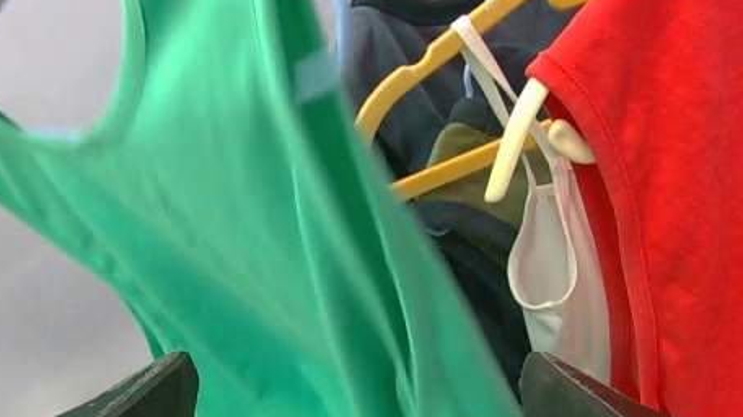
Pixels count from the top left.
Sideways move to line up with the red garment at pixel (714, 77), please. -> About 13.8cm to the right.
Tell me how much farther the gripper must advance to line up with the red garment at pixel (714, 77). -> 13.3cm ahead.
